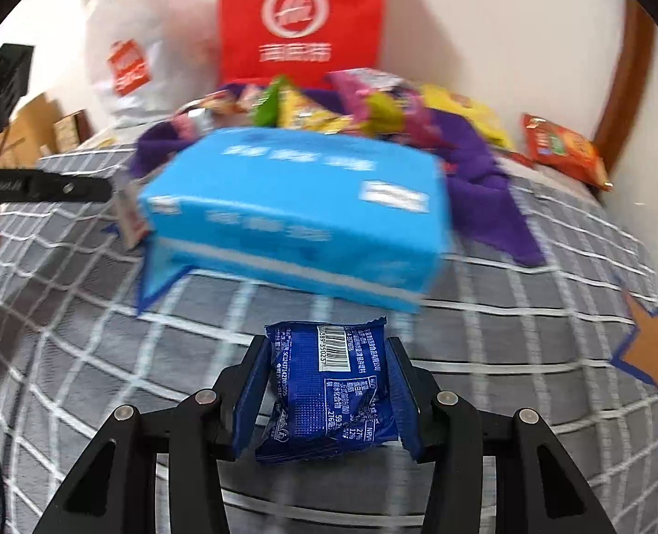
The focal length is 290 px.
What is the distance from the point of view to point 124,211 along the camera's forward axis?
177 millimetres

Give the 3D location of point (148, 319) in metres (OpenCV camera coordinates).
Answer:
(-0.100, 0.029, 0.134)

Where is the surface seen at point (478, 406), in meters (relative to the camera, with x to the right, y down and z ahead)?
(0.073, 0.067, 0.112)

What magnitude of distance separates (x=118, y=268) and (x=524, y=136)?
558 mm

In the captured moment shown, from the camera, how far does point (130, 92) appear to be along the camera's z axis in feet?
1.020

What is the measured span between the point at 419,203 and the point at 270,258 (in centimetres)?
7.5

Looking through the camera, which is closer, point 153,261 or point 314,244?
point 314,244

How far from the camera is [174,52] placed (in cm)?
28.2

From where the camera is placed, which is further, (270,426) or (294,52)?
(294,52)

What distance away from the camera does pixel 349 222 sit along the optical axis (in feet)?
0.364

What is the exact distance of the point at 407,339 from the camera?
0.451 ft

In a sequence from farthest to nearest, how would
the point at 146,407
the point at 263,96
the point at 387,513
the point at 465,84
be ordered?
the point at 465,84, the point at 263,96, the point at 146,407, the point at 387,513

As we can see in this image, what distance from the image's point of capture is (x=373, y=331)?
0.381ft

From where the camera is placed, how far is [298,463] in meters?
0.091

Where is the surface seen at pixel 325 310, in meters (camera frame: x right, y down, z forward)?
(-0.002, 0.023, 0.147)

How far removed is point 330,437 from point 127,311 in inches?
5.24

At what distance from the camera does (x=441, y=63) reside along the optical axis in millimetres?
354

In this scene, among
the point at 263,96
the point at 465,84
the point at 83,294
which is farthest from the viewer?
the point at 465,84

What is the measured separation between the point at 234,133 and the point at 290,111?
9.7 centimetres

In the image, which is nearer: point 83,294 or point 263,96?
point 83,294

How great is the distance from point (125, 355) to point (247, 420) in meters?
0.095

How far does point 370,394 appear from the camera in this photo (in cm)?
9.6

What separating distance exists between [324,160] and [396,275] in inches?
2.59
